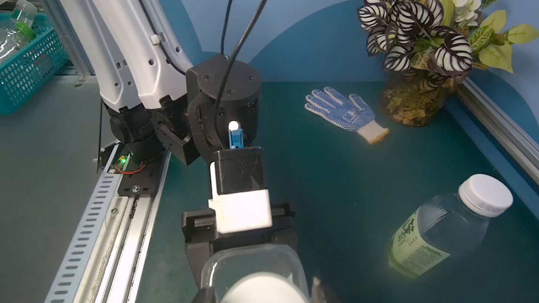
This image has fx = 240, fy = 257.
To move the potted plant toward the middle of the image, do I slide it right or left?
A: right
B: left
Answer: B
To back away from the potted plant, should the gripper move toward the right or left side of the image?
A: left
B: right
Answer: A
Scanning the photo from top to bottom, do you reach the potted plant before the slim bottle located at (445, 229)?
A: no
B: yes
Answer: B
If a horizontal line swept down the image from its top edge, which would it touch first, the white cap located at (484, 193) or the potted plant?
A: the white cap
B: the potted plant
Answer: B
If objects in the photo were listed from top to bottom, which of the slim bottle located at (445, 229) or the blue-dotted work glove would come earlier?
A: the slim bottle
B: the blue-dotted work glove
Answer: B
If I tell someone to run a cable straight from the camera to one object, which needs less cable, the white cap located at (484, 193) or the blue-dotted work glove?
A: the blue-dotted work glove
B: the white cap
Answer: B
